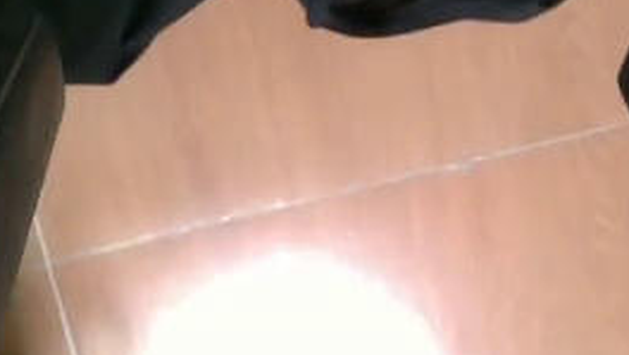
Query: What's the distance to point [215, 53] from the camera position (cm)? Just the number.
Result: 68.3
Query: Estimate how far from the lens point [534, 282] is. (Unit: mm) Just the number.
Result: 779
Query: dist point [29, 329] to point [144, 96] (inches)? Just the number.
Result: 9.4
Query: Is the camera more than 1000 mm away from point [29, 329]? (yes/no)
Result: No.
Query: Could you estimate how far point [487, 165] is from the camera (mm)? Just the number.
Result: 746
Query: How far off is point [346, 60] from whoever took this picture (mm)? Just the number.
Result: 701
